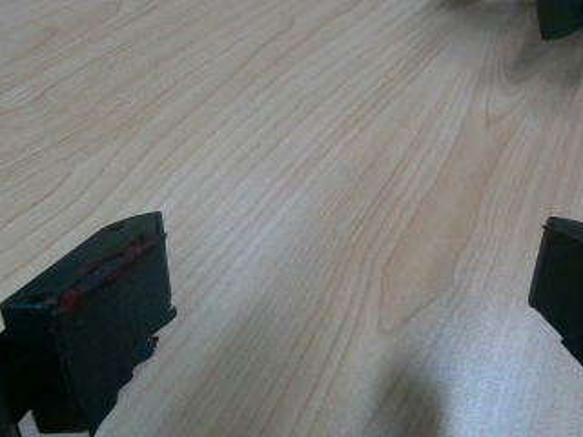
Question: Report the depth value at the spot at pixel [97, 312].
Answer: Approx. 0.067 metres.

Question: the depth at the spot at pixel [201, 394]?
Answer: Approx. 0.109 metres.

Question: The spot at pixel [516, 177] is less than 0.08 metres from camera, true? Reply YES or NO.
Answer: NO.

